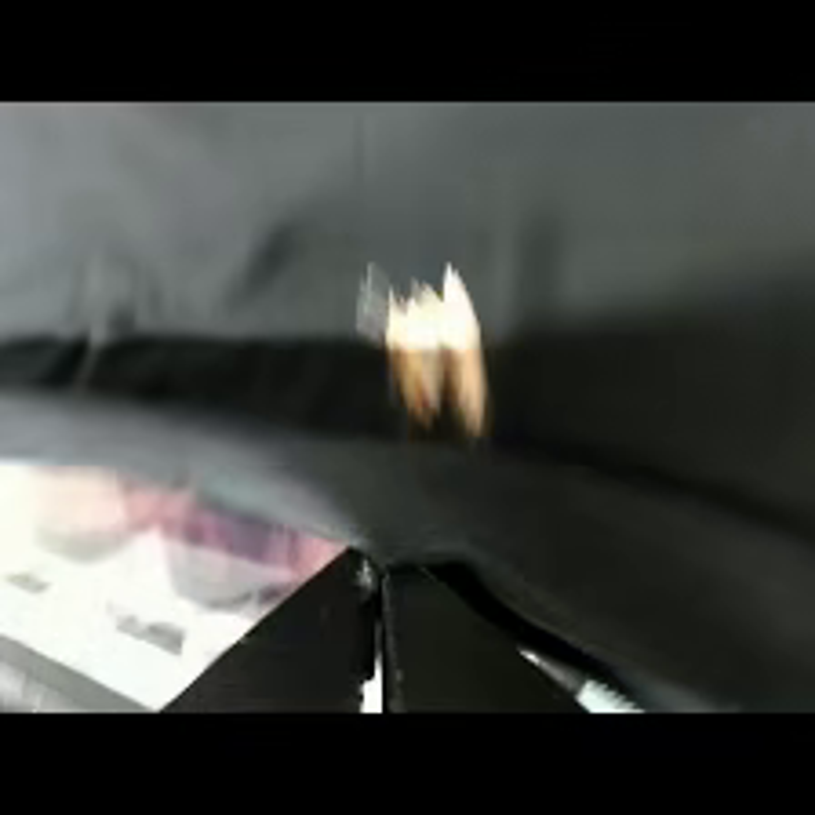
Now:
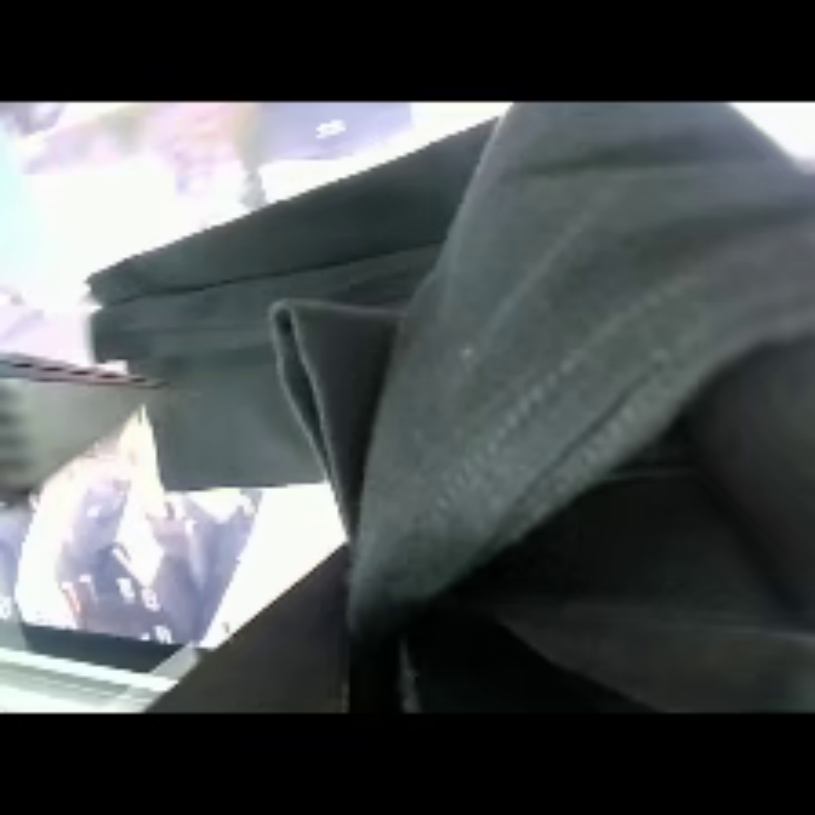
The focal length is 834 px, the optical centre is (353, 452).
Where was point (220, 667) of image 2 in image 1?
on the gripper
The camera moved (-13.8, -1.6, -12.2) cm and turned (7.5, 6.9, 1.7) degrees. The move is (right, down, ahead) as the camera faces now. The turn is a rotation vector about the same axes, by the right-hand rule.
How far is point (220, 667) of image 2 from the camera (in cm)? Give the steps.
In image 1: it moves with the camera, so can't triangulate
Depth by eye ≈ 13.6 cm
